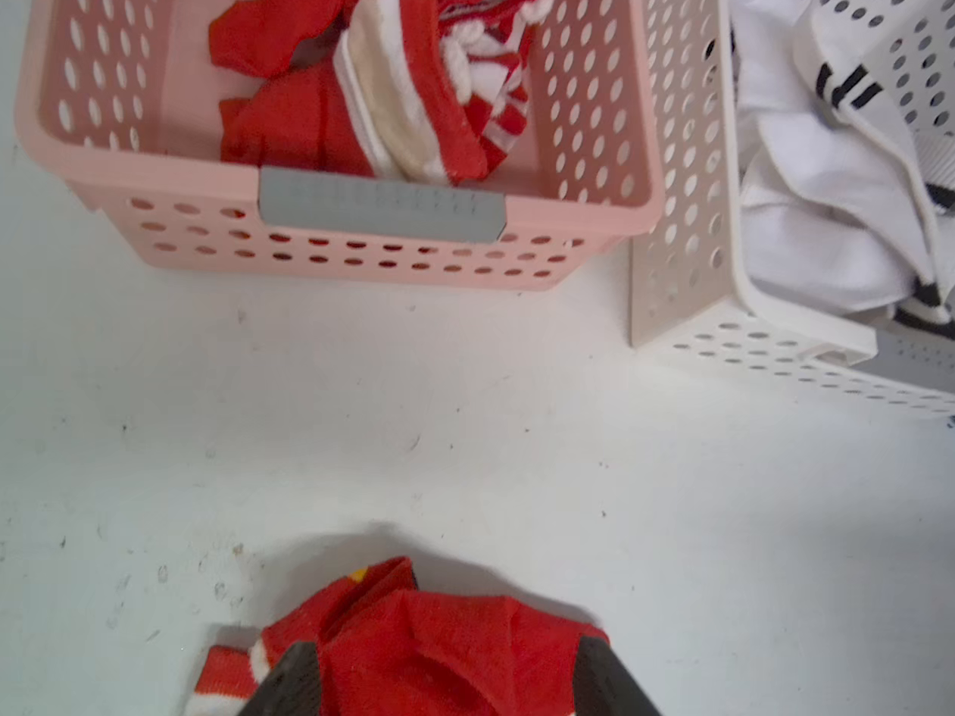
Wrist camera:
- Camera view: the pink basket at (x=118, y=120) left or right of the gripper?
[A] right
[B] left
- B
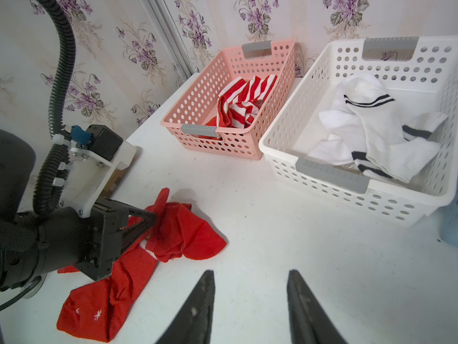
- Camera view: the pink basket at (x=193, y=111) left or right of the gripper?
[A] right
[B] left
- B
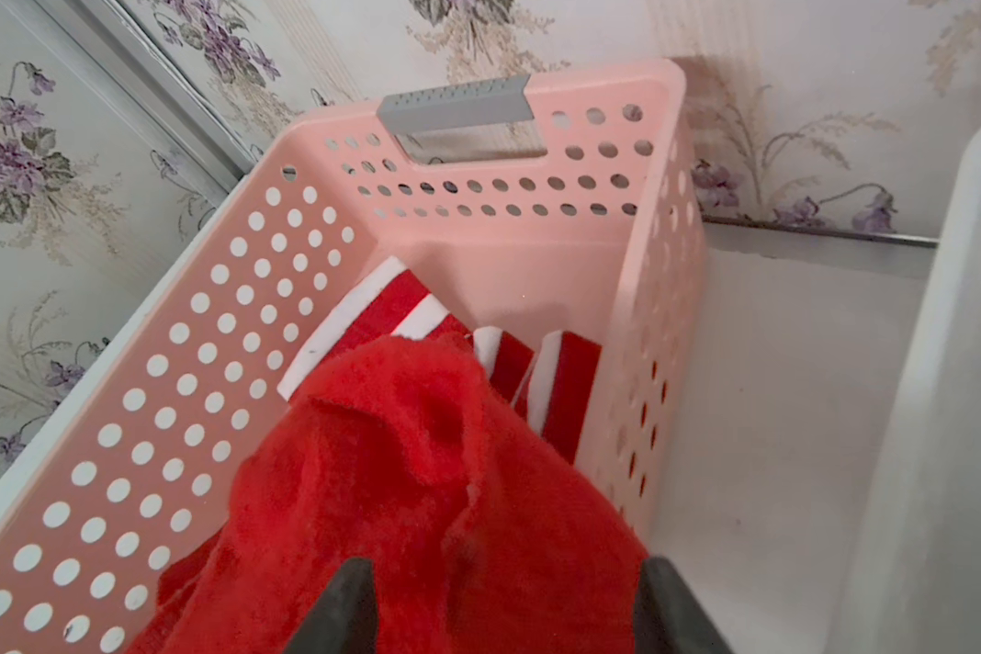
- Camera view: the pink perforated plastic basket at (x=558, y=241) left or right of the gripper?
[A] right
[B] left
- A
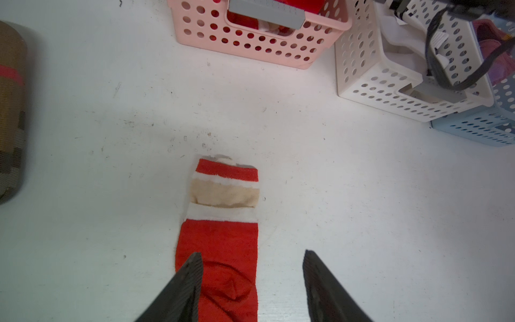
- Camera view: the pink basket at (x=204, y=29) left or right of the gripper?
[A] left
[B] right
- A
